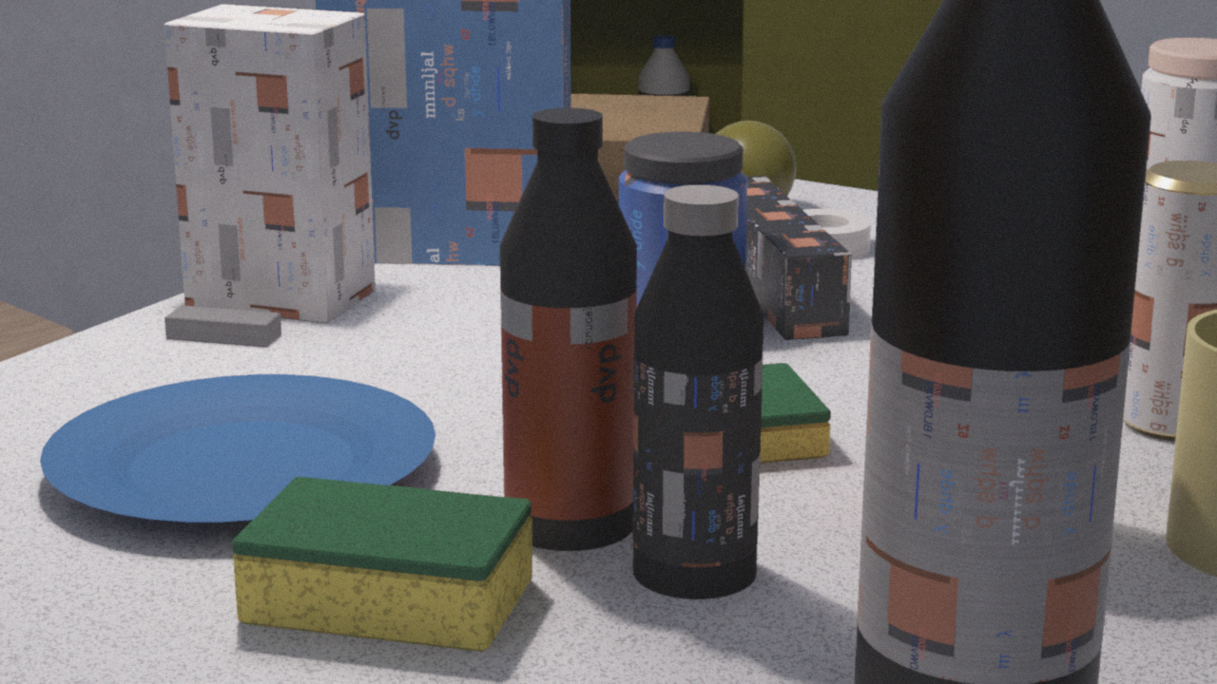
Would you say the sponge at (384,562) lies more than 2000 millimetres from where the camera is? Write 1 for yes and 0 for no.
0
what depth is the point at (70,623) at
roughly 809 millimetres
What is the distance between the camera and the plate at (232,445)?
roughly 980 millimetres
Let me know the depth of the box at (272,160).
roughly 1144 millimetres
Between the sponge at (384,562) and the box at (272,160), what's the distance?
roughly 424 millimetres
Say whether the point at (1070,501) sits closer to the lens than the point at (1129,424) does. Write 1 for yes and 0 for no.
1
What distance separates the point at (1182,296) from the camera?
roughly 968 millimetres
